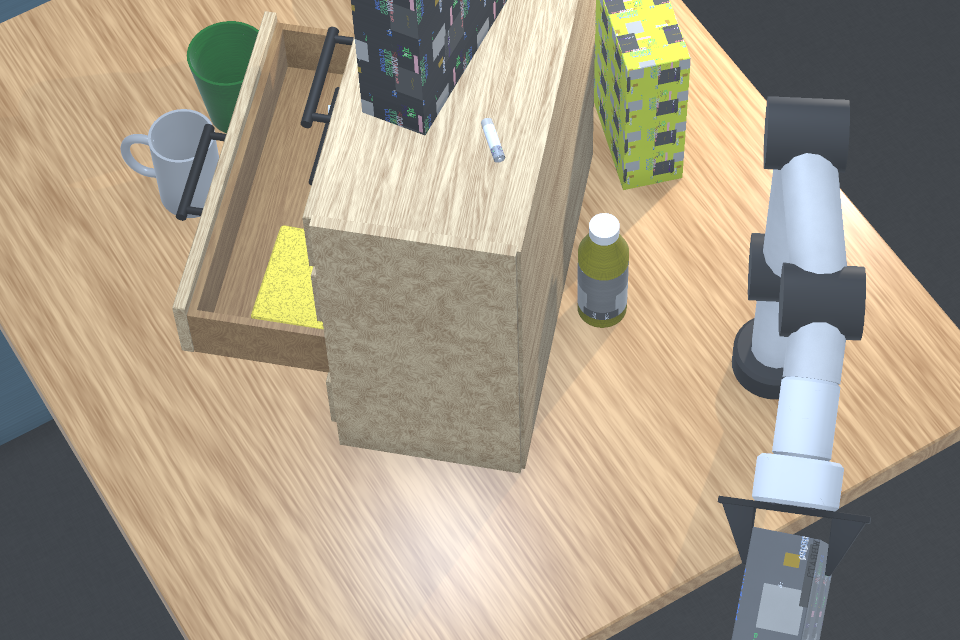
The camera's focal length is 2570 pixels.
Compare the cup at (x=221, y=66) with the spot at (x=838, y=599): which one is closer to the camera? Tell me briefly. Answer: It's the cup at (x=221, y=66).
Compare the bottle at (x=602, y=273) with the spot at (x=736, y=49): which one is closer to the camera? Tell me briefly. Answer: It's the bottle at (x=602, y=273).
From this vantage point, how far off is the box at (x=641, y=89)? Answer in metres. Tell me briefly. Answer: Estimated at 2.59 m.
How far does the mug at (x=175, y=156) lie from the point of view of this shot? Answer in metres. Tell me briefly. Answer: Maybe 2.74 m.
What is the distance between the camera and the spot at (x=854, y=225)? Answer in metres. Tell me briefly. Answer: It's about 2.70 m away.
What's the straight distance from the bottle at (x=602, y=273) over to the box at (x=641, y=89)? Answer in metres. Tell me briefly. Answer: Close to 0.19 m.
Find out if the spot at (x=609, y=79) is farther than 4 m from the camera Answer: No
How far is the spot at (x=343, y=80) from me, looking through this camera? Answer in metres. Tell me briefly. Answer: It's 2.36 m away.
